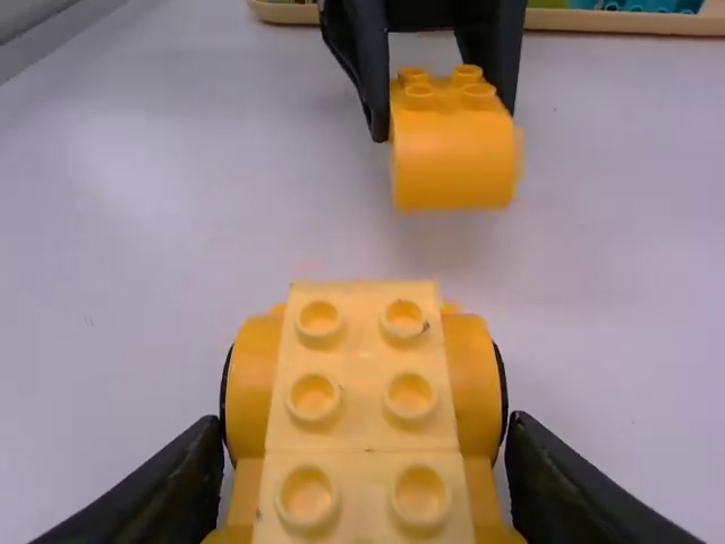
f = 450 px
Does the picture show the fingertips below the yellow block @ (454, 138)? yes
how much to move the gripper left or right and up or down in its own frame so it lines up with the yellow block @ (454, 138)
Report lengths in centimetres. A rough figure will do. right 2 centimetres, then up 6 centimetres
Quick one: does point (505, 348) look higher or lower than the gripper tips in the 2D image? higher
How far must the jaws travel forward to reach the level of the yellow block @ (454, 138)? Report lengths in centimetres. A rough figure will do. 5 centimetres
